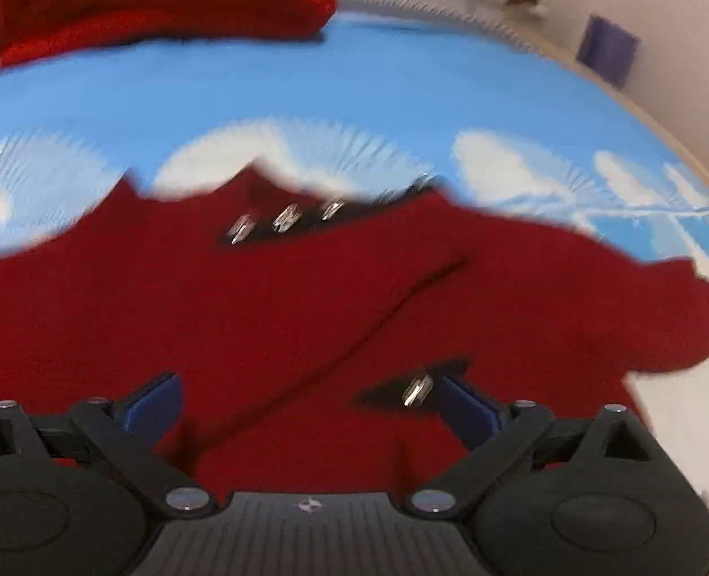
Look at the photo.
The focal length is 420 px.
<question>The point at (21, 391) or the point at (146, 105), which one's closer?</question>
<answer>The point at (21, 391).</answer>
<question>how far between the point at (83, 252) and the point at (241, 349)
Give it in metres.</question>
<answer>0.125 m.</answer>
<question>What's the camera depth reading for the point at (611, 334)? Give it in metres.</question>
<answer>0.285 m.</answer>
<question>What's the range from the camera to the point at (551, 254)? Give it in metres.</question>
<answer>0.329 m.</answer>
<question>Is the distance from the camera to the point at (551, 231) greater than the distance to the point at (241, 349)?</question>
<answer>Yes.</answer>
